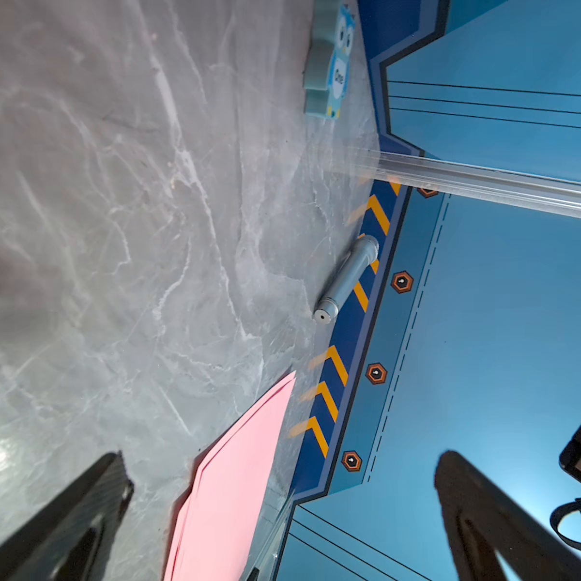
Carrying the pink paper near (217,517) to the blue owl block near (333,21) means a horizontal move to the right in the frame.
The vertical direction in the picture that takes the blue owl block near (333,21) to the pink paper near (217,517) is down.
